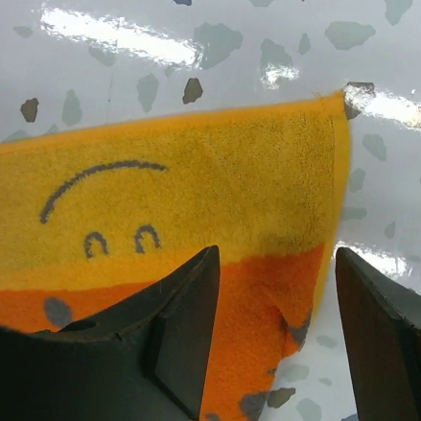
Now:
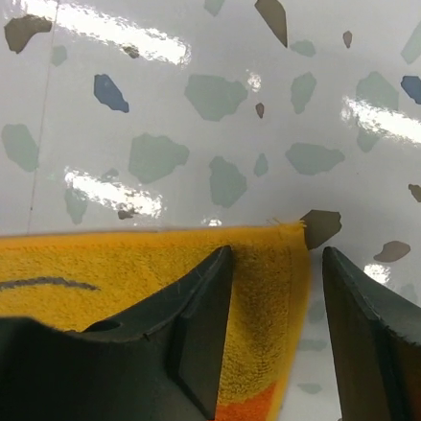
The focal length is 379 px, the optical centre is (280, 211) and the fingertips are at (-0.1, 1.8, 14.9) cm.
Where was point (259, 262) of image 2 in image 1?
[306, 129]
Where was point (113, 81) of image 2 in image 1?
out of view
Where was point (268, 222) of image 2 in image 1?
[312, 95]
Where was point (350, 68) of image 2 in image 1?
out of view
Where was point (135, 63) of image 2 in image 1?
out of view
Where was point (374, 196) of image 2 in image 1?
[402, 65]
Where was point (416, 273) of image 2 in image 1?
out of view
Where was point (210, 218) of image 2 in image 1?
[262, 93]
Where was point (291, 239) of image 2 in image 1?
[332, 110]
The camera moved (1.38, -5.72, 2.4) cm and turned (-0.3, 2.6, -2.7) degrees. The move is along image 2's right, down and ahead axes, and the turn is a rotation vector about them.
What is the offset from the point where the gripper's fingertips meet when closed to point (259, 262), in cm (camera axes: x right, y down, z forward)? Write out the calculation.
In image 1: (306, 129)
Lens distortion: small
With the camera's turn undone = (306, 129) rotated by (0.3, -2.6, 2.7) degrees = (293, 128)
Shift in y = 128 − 262 = -134 px
Pixels from centre = 128 − 211 = -83 px
Depth = (focal length × move down − pixels from centre × move ahead) ÷ shift = (379 × (-5.72) − (-83) × 2.4) ÷ (-134) = (-2167.88 − (-199.2)) ÷ (-134) = -1968.68 ÷ (-134) = 14.7 cm
Right of the camera = (x − centre x) × depth ÷ focal length = (259 − 280) × 14.7 ÷ 379 = -0.8 cm
Down from the camera = (y − centre y) × depth ÷ focal length = (262 − 211) × 14.7 ÷ 379 = 2.0 cm
From the fingertips = (right, down, depth) − fingertips = (-0.8, 2.0, 14.7) − (-0.1, 1.8, 14.9) = (-0.7, 0.2, -0.2) cm
Would the fingertips close on that exact spot? yes
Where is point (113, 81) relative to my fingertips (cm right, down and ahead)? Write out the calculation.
In image 1: out of view, so can't triangulate
Depth by eye ≈ 13.5 cm
Right of the camera = (x − centre x) × depth ÷ focal length = (113 − 280) × 13.5 ÷ 379 = -5.9 cm
Down from the camera = (y − centre y) × depth ÷ focal length = (81 − 211) × 13.5 ÷ 379 = -4.6 cm
From the fingertips = (right, down, depth) − fingertips = (-5.9, -4.6, 13.5) − (-0.1, 1.8, 14.9) = (-5.8, -6.4, -1.4) cm
Would the fingertips close on that exact spot? no
